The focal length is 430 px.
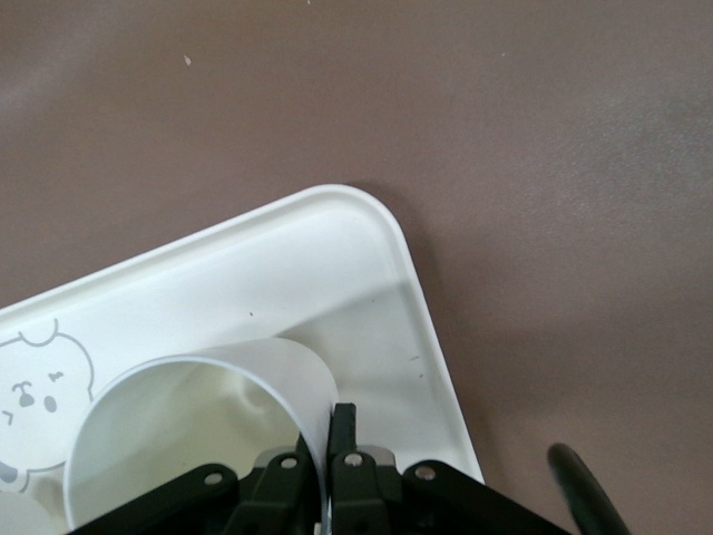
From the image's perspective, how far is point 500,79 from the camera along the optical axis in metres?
0.179

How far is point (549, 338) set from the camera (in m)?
0.183

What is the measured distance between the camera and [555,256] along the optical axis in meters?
0.180

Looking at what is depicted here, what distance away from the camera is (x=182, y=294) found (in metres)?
0.218

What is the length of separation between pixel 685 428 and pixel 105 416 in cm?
22.1

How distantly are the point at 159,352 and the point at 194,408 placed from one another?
52 mm

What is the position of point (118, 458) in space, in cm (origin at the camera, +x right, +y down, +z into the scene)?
(-8.5, 6.7, 15.1)

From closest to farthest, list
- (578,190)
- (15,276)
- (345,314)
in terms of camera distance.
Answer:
(578,190) → (345,314) → (15,276)

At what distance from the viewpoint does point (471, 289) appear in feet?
0.618

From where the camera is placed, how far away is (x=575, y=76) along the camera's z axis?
172 mm

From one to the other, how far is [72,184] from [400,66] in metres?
0.183

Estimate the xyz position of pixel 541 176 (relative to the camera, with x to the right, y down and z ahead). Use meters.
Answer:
(0.076, -0.038, 0.178)

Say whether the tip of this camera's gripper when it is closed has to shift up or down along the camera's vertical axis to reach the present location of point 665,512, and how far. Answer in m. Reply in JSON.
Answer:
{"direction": "down", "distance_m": 0.041}

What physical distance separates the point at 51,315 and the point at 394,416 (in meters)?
0.196

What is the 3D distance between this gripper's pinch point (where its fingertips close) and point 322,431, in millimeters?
23

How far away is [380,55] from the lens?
189mm

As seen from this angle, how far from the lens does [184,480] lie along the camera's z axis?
0.357 feet

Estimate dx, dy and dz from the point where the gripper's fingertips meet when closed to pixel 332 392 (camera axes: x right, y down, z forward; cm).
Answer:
(-0.1, -0.5, 2.6)

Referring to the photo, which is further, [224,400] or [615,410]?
[224,400]

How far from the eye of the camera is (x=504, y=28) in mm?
177

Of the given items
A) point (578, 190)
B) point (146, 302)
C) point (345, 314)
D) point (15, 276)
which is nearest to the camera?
point (578, 190)

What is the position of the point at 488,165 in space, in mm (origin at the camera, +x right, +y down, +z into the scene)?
(55, -44, 183)

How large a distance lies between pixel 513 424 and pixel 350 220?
11.5 centimetres

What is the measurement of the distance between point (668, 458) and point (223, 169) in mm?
234

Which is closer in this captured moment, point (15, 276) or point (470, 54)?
point (470, 54)

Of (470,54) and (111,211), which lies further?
(111,211)

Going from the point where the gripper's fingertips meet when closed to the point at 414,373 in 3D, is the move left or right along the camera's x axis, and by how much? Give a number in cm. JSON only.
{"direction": "right", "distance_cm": 3.6}
